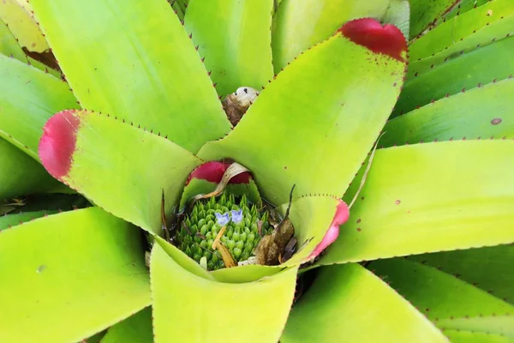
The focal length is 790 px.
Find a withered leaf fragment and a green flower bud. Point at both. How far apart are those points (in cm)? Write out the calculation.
Withered leaf fragment: pixel (275, 243), depth ≈ 48.8 cm
Green flower bud: pixel (210, 228), depth ≈ 49.1 cm
Difference across the image ≈ 4.1 cm
Depth difference = 49.1 - 48.8 = 0.3 cm
Distance = sqrt(difference across the image^2 + depth difference^2) = sqrt(4.1^2 + 0.3^2) = 4.1 cm
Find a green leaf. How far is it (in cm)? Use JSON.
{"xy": [315, 117], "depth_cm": 48.0}
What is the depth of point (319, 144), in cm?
48.2
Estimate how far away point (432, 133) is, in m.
0.523
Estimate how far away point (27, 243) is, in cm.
43.8
